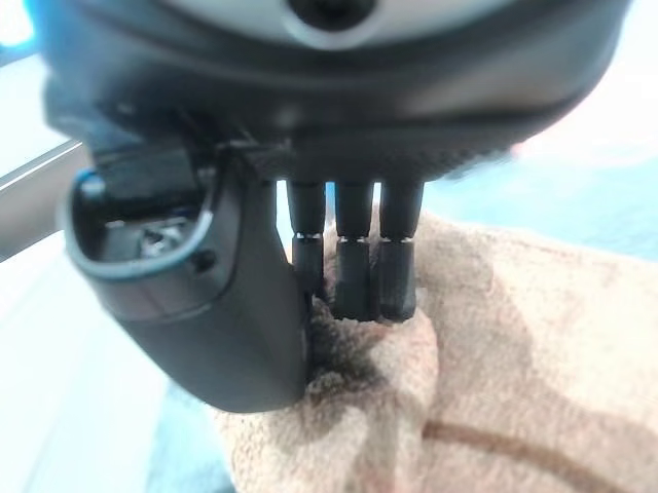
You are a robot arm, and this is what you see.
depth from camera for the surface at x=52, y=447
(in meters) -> 0.171
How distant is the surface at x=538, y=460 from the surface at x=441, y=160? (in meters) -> 0.106
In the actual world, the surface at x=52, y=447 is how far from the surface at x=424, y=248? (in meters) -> 0.233
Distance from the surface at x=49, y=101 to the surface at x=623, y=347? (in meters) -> 0.183
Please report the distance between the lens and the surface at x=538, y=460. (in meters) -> 0.102
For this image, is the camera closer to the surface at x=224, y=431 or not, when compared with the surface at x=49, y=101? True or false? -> false
